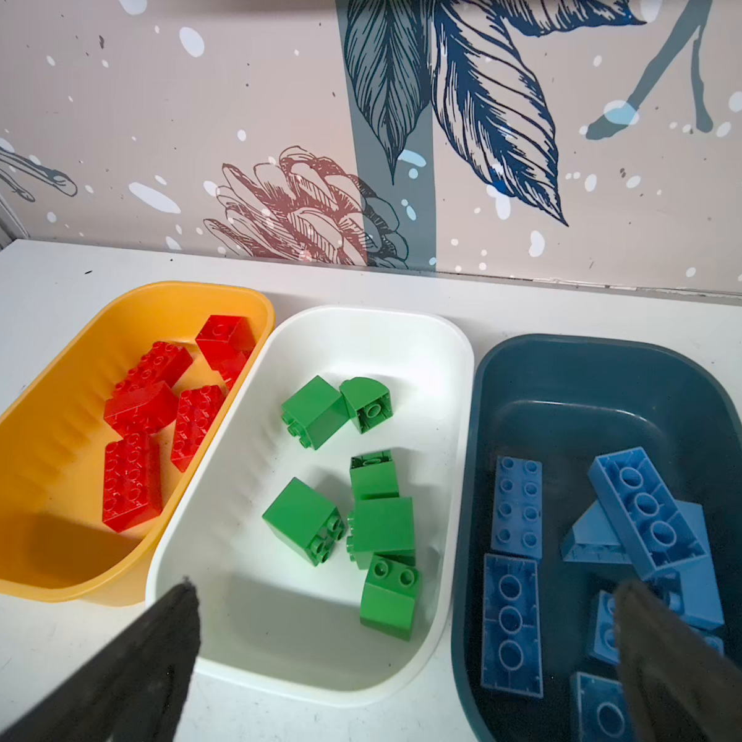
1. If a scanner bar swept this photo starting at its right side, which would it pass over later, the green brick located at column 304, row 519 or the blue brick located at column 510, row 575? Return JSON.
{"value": "the green brick"}
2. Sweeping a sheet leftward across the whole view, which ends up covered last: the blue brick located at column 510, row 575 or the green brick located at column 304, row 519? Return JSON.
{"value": "the green brick"}
